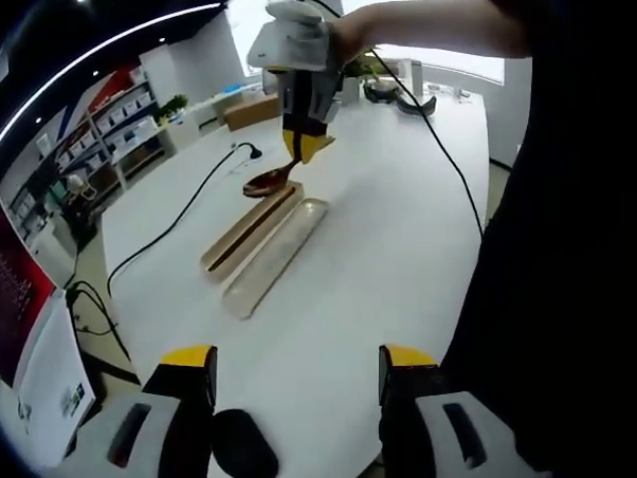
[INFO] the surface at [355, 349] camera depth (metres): 0.228
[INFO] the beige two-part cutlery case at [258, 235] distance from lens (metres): 0.364
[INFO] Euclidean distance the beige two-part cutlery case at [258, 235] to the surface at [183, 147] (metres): 2.895
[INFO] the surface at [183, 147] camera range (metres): 2.390
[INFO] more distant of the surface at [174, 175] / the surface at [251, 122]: surface at [251, 122]
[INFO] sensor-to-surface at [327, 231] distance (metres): 0.360
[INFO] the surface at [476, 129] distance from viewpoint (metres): 0.617
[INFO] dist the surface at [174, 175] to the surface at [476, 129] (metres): 1.158
